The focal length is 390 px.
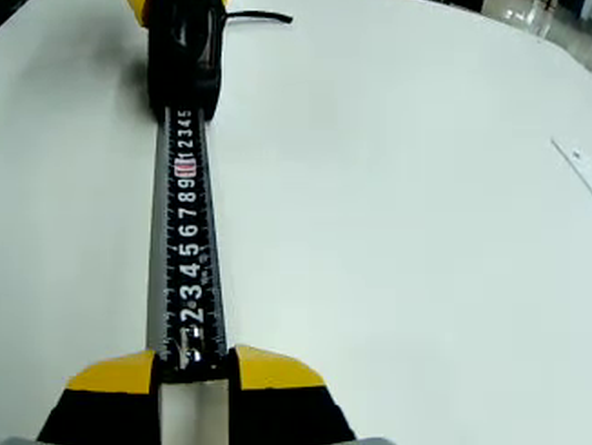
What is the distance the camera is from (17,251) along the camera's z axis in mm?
141

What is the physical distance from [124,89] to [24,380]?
0.20m

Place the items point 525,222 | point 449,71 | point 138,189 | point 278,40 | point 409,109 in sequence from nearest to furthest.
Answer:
1. point 138,189
2. point 525,222
3. point 409,109
4. point 278,40
5. point 449,71

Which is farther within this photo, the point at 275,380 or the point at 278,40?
the point at 278,40

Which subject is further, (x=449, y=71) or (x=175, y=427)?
(x=449, y=71)

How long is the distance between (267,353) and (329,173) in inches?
5.36

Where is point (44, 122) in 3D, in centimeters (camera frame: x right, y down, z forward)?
(-15.7, -6.1, 19.9)

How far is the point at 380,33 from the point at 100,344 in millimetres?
433

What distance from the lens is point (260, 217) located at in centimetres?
19.1

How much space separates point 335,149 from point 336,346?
0.422ft

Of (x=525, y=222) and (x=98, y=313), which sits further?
(x=525, y=222)

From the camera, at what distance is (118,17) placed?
12.88 inches

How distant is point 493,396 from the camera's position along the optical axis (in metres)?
0.15

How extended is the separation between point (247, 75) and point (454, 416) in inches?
10.49

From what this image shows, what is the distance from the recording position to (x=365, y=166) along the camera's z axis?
23.7 centimetres

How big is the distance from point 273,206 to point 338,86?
0.15 metres

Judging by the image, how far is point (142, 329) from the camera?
139mm

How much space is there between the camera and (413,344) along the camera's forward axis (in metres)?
0.16

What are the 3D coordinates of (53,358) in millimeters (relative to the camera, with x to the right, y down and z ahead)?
(-88, 56, 119)

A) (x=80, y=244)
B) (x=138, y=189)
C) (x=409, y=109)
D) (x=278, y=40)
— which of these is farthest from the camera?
(x=278, y=40)

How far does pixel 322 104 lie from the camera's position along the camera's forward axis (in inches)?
10.80

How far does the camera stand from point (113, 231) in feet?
0.54

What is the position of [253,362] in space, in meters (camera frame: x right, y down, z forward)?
(-0.010, 0.039, 0.102)
